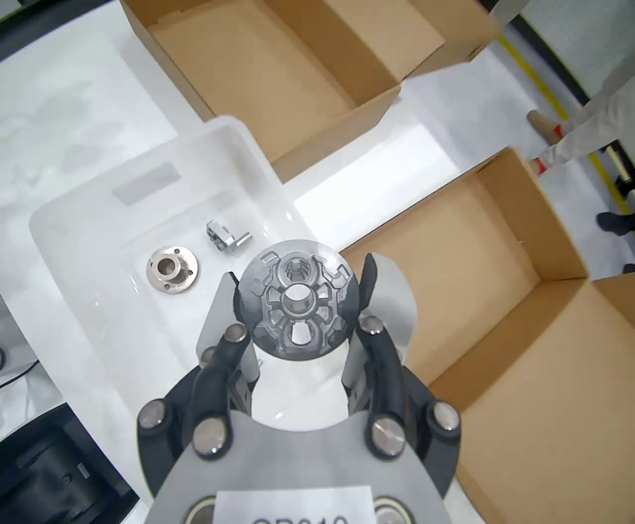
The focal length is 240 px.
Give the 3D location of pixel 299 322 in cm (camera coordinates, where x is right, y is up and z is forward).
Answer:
(-0.6, -2.9, 10.7)

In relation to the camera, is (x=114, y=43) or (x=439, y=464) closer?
(x=439, y=464)

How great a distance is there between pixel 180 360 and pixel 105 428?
0.354ft

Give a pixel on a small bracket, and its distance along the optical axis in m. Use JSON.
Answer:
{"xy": [227, 239], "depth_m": 0.271}

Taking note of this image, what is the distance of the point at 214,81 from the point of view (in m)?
0.315

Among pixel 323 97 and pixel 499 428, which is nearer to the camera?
pixel 499 428

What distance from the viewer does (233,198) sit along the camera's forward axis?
0.977ft

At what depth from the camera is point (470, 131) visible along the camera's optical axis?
1.141m

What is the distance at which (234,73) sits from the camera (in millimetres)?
321

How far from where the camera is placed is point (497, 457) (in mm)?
219

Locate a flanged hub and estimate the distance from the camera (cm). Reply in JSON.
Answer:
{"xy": [173, 269], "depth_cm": 26.7}

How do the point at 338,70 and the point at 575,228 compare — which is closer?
the point at 338,70

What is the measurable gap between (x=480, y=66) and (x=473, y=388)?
1.772m

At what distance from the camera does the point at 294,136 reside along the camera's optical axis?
323mm

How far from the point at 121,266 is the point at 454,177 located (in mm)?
469

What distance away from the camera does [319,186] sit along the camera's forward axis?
0.323 metres

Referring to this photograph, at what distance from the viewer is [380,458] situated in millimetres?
53

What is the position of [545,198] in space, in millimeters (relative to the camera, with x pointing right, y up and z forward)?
(318, 82, 308)

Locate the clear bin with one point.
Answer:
(99,233)

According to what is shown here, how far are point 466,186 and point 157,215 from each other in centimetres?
44.2
